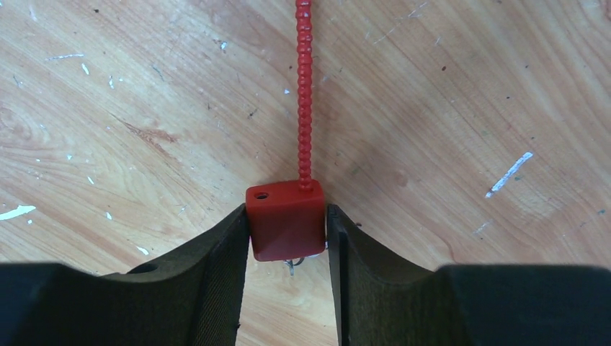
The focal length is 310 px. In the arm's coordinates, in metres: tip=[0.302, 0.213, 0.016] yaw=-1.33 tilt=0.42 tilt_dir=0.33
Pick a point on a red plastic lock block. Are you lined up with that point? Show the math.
Red plastic lock block: pixel (285, 210)
Where the gripper would land: (290, 211)
Offset right in the image ≈ 0.000 m
Offset up in the image ≈ 0.011 m
Image right, in the arm's axes = (cos(yaw), sin(yaw)) = (cos(-1.33), sin(-1.33)) = (0.238, -0.971)
Image up, in the arm's axes = (-sin(yaw), cos(yaw)) = (0.971, 0.238)
Move = offset right × image right + offset up × image up = 0.000 × (0.238, -0.971) + 0.011 × (0.971, 0.238) = (0.011, 0.003) m
New position = tip + move = (0.302, 0.213) + (0.011, 0.003) = (0.313, 0.216) m
Distance to move = √(0.011² + 0.003²) = 0.011 m
Lined up (within 0.02 m)? 0.011 < 0.02, so yes
